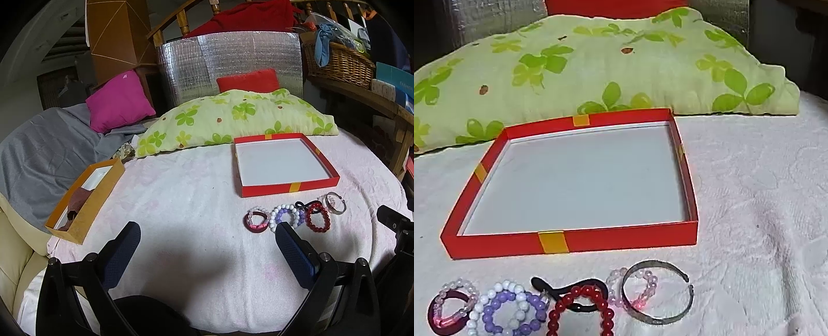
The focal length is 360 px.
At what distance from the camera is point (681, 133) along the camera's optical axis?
535mm

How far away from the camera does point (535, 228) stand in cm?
37.3

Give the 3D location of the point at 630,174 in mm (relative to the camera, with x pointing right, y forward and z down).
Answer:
(12, 440, 7)

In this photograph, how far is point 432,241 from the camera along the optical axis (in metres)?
0.386

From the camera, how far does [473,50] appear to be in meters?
0.667

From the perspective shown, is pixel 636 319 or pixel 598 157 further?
pixel 598 157

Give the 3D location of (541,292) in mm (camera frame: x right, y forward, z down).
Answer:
(-72, 300, 110)

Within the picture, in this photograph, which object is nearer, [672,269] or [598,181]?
[672,269]

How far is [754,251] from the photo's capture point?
1.056 feet

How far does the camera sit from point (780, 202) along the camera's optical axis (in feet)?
1.256

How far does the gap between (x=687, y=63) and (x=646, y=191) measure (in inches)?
10.66

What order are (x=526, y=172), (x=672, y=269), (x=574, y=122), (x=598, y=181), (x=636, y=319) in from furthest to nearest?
(x=574, y=122)
(x=526, y=172)
(x=598, y=181)
(x=672, y=269)
(x=636, y=319)

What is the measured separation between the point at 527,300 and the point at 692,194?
19.1 cm

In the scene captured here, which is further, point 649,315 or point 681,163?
point 681,163

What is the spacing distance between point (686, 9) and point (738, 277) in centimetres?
73.7

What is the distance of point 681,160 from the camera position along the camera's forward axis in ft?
1.411

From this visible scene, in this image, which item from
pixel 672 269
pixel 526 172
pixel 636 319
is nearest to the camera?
pixel 636 319

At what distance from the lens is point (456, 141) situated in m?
0.596

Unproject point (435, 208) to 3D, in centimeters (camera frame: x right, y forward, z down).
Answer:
(-25.7, 44.5, 4.5)

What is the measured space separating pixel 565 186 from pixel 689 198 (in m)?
0.151

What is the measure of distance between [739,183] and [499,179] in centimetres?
31.5

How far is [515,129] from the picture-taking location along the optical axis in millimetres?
558

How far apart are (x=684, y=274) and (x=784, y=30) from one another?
102.0 cm
